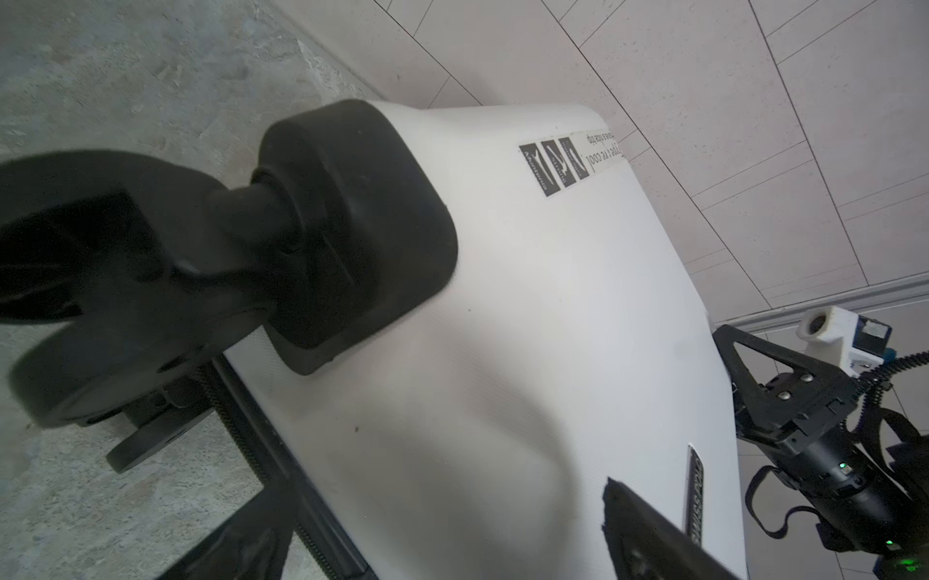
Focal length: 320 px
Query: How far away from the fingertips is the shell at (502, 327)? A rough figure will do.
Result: 2 inches
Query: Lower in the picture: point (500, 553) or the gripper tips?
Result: point (500, 553)
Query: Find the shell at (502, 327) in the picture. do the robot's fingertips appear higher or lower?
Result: lower
